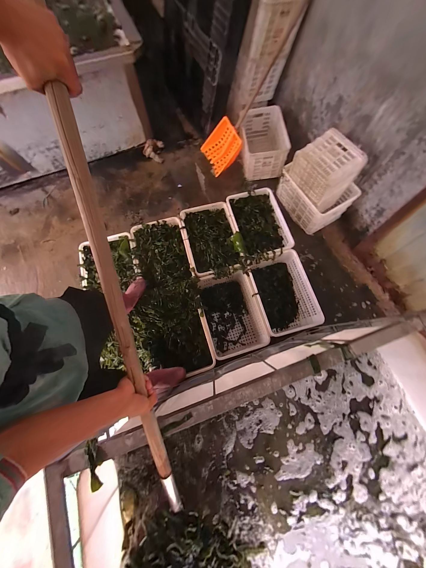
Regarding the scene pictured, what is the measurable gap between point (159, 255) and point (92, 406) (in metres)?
1.068

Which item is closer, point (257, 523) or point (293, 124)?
point (257, 523)

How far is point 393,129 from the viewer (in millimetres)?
1232

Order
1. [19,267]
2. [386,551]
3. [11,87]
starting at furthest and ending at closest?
1. [19,267]
2. [11,87]
3. [386,551]

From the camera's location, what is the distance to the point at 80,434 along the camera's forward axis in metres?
0.350

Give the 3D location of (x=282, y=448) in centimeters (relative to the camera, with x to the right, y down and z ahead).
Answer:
(26.9, 63.3, 77.3)

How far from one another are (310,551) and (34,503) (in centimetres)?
170.8

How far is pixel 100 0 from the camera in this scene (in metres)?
1.468

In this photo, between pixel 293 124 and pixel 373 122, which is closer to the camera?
pixel 373 122

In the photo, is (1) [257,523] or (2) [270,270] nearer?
(1) [257,523]

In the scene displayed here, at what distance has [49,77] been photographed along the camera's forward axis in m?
0.329

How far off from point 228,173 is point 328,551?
2.326m

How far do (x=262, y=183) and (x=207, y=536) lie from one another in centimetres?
218.6

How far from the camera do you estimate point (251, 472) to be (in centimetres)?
74.8

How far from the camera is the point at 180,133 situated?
2.008m

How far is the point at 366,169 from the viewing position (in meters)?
1.456

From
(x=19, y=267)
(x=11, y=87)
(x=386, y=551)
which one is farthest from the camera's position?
(x=19, y=267)

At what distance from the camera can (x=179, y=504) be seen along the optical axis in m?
0.593

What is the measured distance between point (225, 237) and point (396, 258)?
119.3 cm

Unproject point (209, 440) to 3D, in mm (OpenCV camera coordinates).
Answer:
(-13, 595, 762)

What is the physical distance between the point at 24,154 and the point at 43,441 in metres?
2.236

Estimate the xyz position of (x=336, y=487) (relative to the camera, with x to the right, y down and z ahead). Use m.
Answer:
(0.451, 0.742, 0.732)

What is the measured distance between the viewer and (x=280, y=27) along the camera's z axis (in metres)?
1.380
